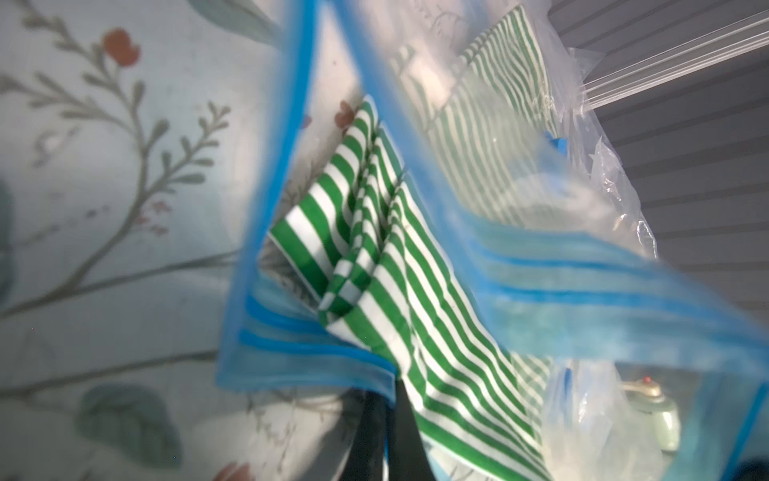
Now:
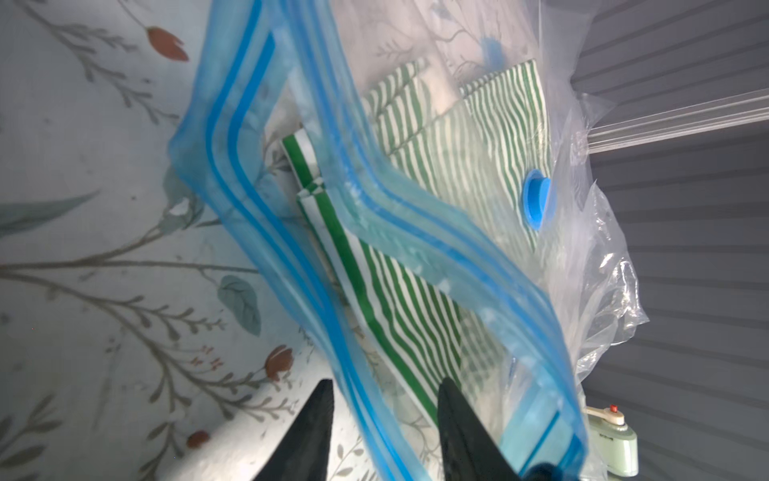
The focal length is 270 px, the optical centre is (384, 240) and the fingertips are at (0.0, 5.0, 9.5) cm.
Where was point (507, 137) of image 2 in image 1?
[514, 103]
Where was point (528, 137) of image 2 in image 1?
[534, 98]
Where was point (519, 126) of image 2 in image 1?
[523, 86]
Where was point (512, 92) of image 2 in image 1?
[508, 50]
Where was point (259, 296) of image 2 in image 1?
[171, 400]
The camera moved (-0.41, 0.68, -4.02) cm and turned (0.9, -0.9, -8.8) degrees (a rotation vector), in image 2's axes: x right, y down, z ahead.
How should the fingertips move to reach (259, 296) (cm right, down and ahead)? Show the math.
Same point in image 1: (171, 400)
Lens distortion: small
Corrected for the turn = (171, 400) rotated by (-0.9, 0.9, 8.8) degrees = (154, 370)
Parallax in x = 154 - 259 = -105 px
Pixels from centre = 154 - 384 = -230 px
Depth = (focal length * move right - pixels from centre * move ahead) / parallax = (270 * (-0.41) - (-230) * (-4.02)) / (-105) = (-110.7 - 924.6) / (-105) = -1035.3 / (-105) = 9.9 cm
Right of the camera ≈ -4.6 cm
Down from the camera ≈ 1.9 cm
Offset = (right, down, depth) - fingertips = (-4.6, 1.9, 9.9) - (0.0, 5.0, 9.5) = (-4.6, -3.1, 0.4) cm
Would the fingertips close on that exact spot? no
